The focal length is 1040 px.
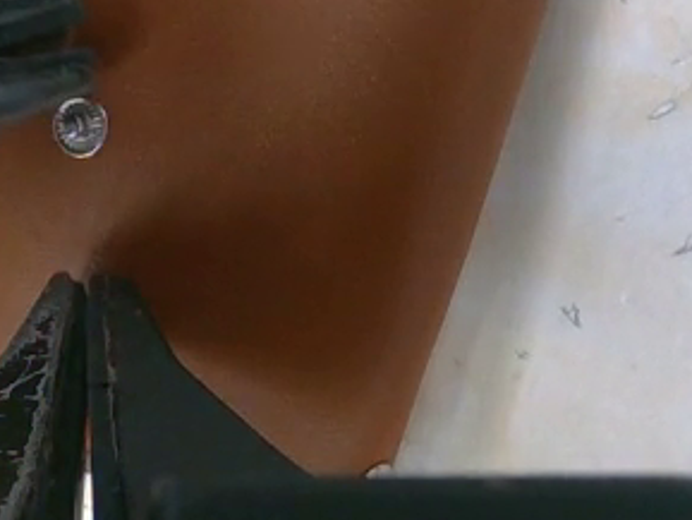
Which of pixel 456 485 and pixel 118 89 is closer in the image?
pixel 456 485

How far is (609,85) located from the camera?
0.141 meters

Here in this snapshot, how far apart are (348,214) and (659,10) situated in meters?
0.046

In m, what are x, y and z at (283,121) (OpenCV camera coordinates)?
(-0.009, -0.019, 0.140)

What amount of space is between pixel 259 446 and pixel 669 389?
76mm

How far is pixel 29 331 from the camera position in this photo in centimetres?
11.3

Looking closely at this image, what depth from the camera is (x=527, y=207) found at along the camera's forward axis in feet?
0.482

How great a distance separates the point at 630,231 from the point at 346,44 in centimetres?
4.4

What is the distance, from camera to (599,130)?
0.142m

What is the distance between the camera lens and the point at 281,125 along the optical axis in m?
0.141

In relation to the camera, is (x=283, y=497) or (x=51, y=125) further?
(x=51, y=125)

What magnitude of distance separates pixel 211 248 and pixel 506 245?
0.040m

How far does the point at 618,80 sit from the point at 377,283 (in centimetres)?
4.0

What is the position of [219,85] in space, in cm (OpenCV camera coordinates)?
(-1.7, -2.4, 14.1)

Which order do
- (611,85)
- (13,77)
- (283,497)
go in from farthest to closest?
(611,85), (13,77), (283,497)

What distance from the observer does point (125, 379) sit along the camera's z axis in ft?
0.330

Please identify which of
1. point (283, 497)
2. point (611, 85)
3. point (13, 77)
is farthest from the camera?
point (611, 85)

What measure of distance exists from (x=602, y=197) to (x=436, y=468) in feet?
0.150

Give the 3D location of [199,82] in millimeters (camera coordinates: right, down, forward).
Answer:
(-20, -25, 142)

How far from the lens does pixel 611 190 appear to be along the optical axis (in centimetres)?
14.4

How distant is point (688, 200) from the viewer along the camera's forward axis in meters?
0.142

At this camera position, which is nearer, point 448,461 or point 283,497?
point 283,497

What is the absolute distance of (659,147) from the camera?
14.1cm
